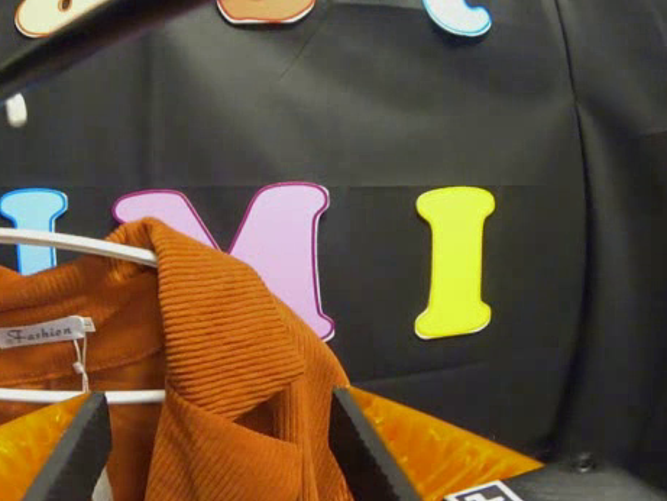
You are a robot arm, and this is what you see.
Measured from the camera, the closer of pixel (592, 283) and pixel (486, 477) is pixel (486, 477).
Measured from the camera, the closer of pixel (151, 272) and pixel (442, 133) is pixel (151, 272).
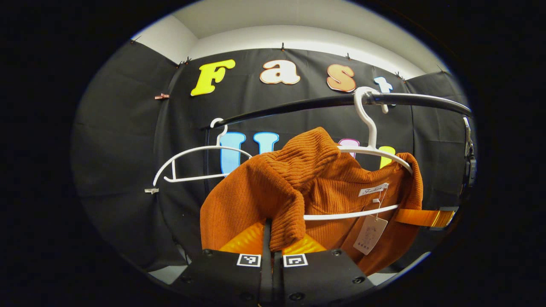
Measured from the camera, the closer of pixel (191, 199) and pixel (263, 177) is pixel (263, 177).
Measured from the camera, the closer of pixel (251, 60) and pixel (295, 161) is pixel (295, 161).
